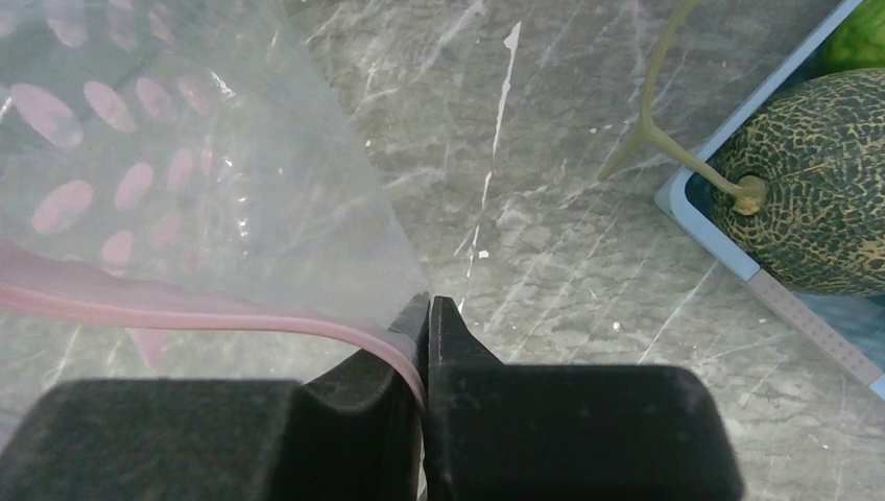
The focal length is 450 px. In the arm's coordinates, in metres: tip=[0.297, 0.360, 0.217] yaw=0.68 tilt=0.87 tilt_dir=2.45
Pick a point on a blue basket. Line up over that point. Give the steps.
Blue basket: pixel (689, 216)
Spot straight below the gripper: (504, 266)
Gap right in the picture: about 0.109 m
Gap up in the picture: about 0.034 m
Picture right, in the arm's axes = (cos(yaw), sin(yaw)) = (cos(0.68), sin(0.68)) = (0.778, 0.629)
Picture up, in the arm's axes = (-sin(yaw), cos(yaw)) = (-0.629, 0.778)
Move = gap right * picture right + gap up * picture up = 0.109 * (0.778, 0.629) + 0.034 * (-0.629, 0.778) = (0.063, 0.095) m
Goal = tip + move = (0.297, 0.360) + (0.063, 0.095) = (0.360, 0.455) m
Distance to move = sqrt(0.063^2 + 0.095^2) = 0.114 m
Already lined up (within 0.02 m)? 0.114 >= 0.02, so no
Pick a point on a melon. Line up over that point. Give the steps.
Melon: pixel (814, 189)
Spot straight below the gripper: (504, 266)
Gap right in the picture: about 0.157 m
Gap up in the picture: about 0.044 m
Picture right, in the arm's axes = (cos(yaw), sin(yaw)) = (cos(0.68), sin(0.68)) = (0.778, 0.629)
Picture up, in the arm's axes = (-sin(yaw), cos(yaw)) = (-0.629, 0.778)
Move = gap right * picture right + gap up * picture up = 0.157 * (0.778, 0.629) + 0.044 * (-0.629, 0.778) = (0.094, 0.133) m
Goal = tip + move = (0.297, 0.360) + (0.094, 0.133) = (0.391, 0.493) m
Distance to move = sqrt(0.094^2 + 0.133^2) = 0.163 m
Already lined up (within 0.02 m)? 0.163 >= 0.02, so no
